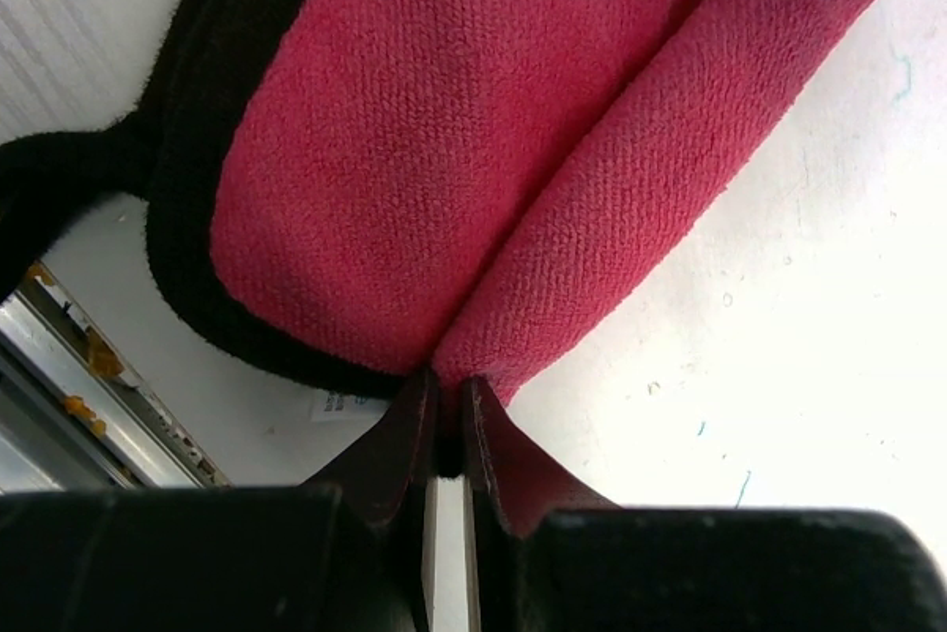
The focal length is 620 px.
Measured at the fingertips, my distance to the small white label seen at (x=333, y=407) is 2.9 centimeters.
